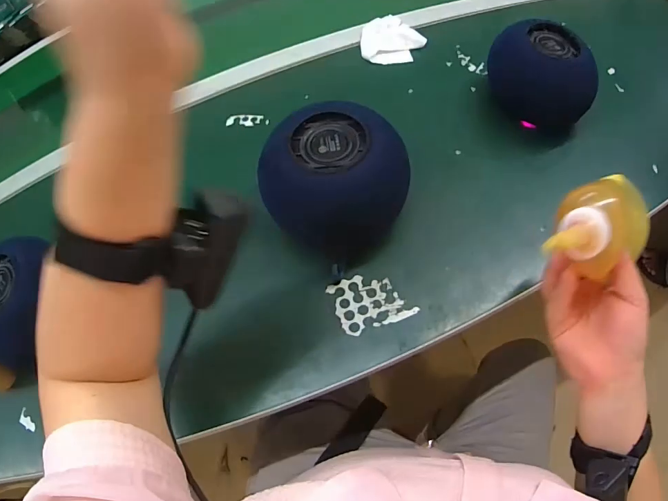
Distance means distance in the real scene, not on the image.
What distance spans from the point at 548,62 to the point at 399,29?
232 mm

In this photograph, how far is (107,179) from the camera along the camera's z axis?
16.5 centimetres

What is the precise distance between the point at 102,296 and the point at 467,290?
11.82 inches

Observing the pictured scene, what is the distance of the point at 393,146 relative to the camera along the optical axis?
1.170ft

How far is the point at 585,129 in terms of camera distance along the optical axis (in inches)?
17.68

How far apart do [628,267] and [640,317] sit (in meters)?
0.039

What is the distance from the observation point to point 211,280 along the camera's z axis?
24.2cm

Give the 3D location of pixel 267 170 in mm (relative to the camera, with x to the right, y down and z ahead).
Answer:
(-57, -69, 358)

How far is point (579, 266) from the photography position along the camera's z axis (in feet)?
0.802

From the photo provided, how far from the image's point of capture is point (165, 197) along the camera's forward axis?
198 mm

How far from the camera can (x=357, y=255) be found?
1.268ft

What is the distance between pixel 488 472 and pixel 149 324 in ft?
0.791

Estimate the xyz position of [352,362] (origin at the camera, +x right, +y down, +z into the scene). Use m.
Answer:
(0.016, 0.095, 0.353)

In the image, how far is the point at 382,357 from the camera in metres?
0.352

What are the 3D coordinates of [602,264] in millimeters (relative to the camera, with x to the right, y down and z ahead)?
(179, 12, 243)

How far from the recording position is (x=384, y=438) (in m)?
0.490
